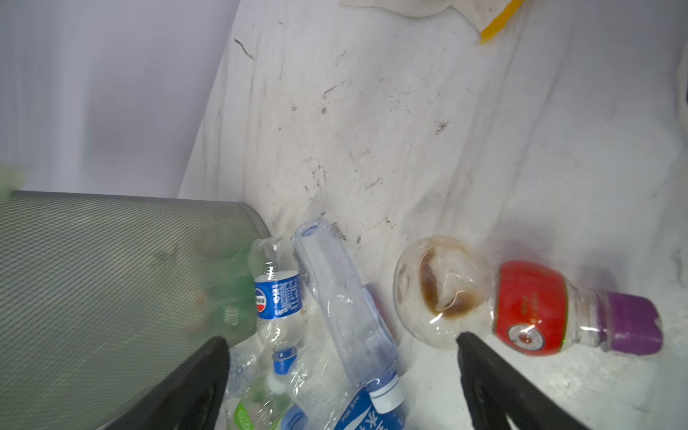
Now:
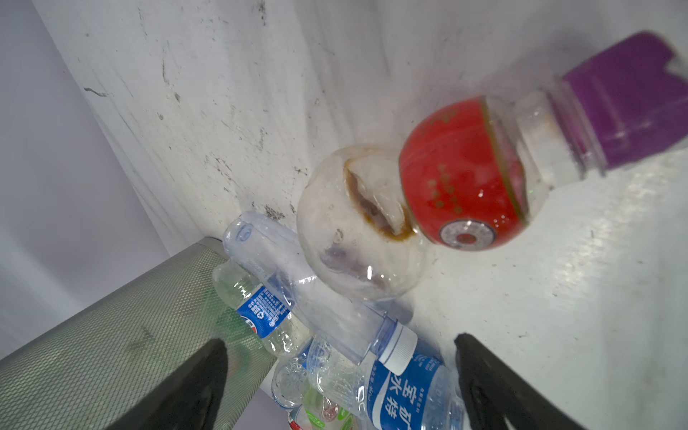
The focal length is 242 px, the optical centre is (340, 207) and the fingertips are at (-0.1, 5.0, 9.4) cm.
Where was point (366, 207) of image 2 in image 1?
[427, 276]
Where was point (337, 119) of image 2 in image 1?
[445, 215]
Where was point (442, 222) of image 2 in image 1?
[516, 322]
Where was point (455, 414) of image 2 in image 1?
out of view
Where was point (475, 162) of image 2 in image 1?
[548, 305]
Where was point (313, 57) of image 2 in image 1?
[456, 173]
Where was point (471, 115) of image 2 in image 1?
[554, 280]
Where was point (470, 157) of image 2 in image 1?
[547, 301]
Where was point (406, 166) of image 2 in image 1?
[506, 280]
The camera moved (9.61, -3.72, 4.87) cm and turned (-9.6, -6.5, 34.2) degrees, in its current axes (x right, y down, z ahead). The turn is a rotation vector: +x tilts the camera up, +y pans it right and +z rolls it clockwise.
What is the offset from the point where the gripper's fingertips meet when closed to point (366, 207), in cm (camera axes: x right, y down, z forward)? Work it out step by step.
In image 1: (427, 276)
Lens distortion: small
With the camera's turn undone = (427, 276) rotated by (9.6, 6.5, -34.2) degrees = (470, 168)
Shift in x = 470 − 366 = 104 px
Pixels from centre = 470 − 340 = 130 px
Depth = (focal length × move right − pixels from centre × move ahead) ÷ shift = (242 × 9.61 − 130 × 4.87) ÷ 104 = (2325.62 − 633.1) ÷ 104 = 1692.52 ÷ 104 = 16.3 cm
Right of the camera = (x − centre x) × depth ÷ focal length = (366 − 340) × 16.3 ÷ 242 = 1.8 cm
Down from the camera = (y − centre y) × depth ÷ focal length = (207 − 207) × 16.3 ÷ 242 = 0.0 cm
Offset = (right, down, depth) − fingertips = (1.8, 0.0, 16.3) − (-0.1, 5.0, 9.4) = (1.9, -5.0, 6.9) cm
Between the fingers? no
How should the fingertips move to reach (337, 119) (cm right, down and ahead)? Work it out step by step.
In image 1: (445, 215)
Lens distortion: small
With the camera's turn undone = (445, 215) rotated by (9.6, 6.5, -34.2) degrees = (454, 101)
Shift in x = 454 − 337 = 117 px
Pixels from centre = 454 − 340 = 114 px
Depth = (focal length × move right − pixels from centre × move ahead) ÷ shift = (242 × 9.61 − 114 × 4.87) ÷ 117 = (2325.62 − 555.18) ÷ 117 = 1770.44 ÷ 117 = 15.1 cm
Right of the camera ≈ -0.2 cm
Down from the camera ≈ -5.2 cm
Offset = (right, down, depth) − fingertips = (-0.2, -5.2, 15.1) − (-0.1, 5.0, 9.4) = (-0.1, -10.2, 5.7) cm
Between the fingers? no
